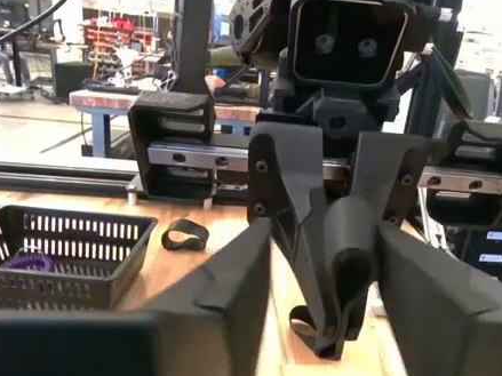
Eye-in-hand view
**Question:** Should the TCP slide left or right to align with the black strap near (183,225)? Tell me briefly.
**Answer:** The black strap near (183,225)? left.

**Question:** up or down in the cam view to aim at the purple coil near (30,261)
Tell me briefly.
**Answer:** Move the hand down.

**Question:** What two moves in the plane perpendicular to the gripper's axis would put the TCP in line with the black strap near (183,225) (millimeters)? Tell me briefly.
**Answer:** Go 131 mm left and 140 mm down.

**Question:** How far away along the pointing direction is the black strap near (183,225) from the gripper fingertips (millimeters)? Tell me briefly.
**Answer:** Approx. 282 mm.

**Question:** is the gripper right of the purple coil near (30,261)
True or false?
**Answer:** true

